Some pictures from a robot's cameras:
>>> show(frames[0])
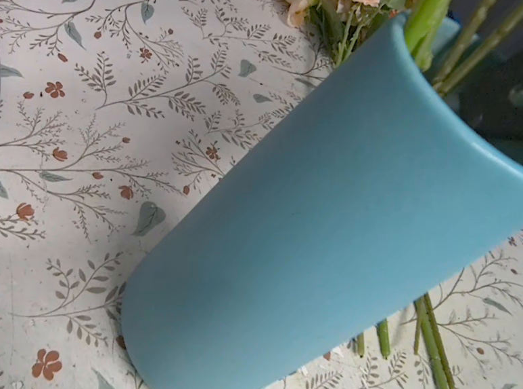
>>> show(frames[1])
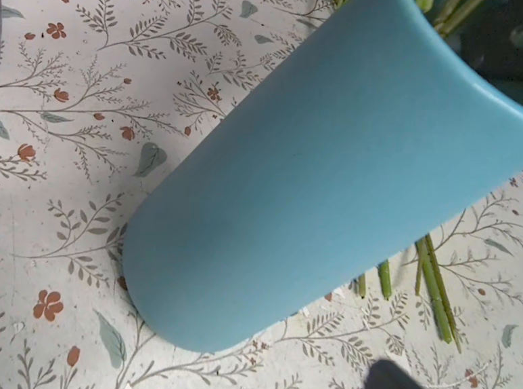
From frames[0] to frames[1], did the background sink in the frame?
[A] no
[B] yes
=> A
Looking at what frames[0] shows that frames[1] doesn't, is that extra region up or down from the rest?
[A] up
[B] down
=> A
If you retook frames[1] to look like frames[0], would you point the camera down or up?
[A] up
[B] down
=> A
